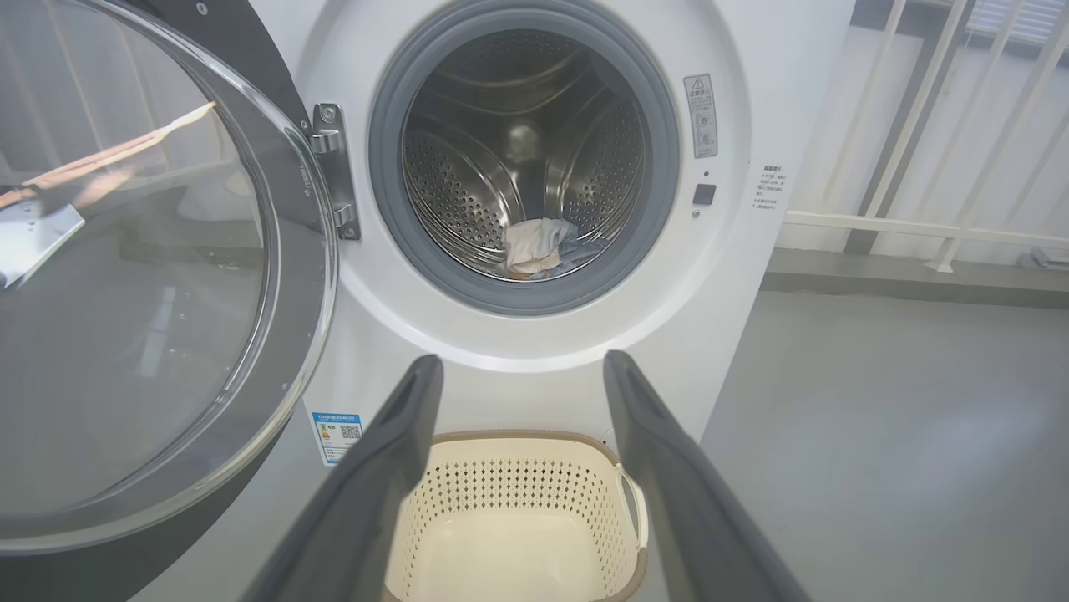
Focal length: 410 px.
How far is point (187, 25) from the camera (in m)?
0.23
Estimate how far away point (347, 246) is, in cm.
45.4
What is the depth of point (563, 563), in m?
0.52
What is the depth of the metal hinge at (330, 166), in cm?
40.4
